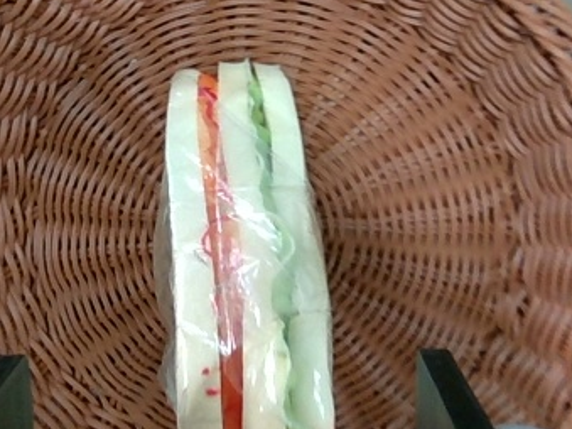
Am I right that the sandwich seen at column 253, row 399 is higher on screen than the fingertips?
no
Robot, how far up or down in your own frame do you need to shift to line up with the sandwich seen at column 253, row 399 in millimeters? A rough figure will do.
down by 27
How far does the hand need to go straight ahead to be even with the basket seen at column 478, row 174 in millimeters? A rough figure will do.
117
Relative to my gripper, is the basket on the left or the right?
right
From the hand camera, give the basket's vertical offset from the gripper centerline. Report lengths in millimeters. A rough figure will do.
up by 10
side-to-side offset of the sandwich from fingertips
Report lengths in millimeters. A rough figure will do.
right by 8
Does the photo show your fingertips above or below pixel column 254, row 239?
below
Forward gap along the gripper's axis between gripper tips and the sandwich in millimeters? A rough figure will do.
13
